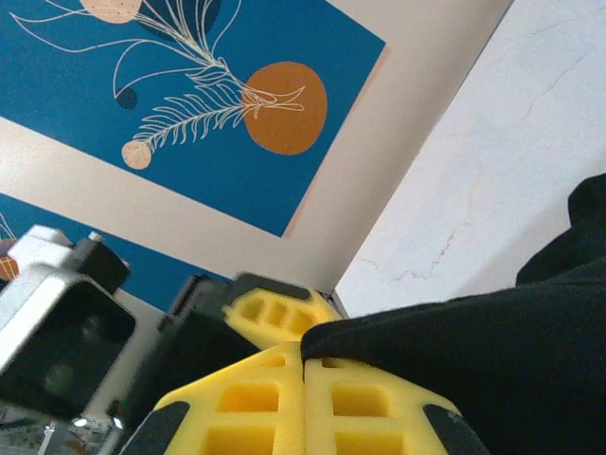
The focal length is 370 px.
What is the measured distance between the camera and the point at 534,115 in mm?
466

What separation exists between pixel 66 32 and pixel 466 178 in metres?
0.638

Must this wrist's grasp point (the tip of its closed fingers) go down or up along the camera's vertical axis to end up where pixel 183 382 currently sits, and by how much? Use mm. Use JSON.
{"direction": "down", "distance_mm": 36}

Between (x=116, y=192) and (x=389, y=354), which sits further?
(x=116, y=192)

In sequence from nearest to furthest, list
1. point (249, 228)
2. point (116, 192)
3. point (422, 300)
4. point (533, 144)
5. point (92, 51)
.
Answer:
point (533, 144) → point (422, 300) → point (92, 51) → point (116, 192) → point (249, 228)

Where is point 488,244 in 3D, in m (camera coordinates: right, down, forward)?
(0.227, 0.020, 0.450)

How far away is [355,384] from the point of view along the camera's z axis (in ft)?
0.230

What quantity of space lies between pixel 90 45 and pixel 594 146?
691 millimetres

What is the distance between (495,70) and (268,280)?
0.573 meters

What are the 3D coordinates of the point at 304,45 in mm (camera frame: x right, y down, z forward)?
(6, -313, 640)

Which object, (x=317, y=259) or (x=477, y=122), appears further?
(x=317, y=259)

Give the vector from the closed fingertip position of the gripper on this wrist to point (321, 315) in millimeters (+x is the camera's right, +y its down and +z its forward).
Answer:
(7, 2, 57)

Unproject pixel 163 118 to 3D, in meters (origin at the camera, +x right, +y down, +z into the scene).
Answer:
(-0.235, -0.185, 0.631)

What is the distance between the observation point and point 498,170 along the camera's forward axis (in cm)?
48.4

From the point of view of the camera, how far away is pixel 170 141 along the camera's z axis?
0.647m

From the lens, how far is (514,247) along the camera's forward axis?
417 millimetres

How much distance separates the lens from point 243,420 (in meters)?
0.059

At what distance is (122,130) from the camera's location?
2.049ft

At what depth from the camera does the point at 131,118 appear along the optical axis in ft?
2.039

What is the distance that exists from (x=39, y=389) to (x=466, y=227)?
0.485 metres

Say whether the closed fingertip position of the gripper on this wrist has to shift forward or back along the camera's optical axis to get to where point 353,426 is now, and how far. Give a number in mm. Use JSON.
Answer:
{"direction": "back", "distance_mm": 36}

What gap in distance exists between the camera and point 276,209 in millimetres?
729

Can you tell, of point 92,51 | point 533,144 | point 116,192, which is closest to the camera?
point 533,144

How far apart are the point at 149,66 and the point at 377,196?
480 mm

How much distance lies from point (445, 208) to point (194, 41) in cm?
47.7

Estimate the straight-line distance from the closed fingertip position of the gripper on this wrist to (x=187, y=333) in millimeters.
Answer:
94
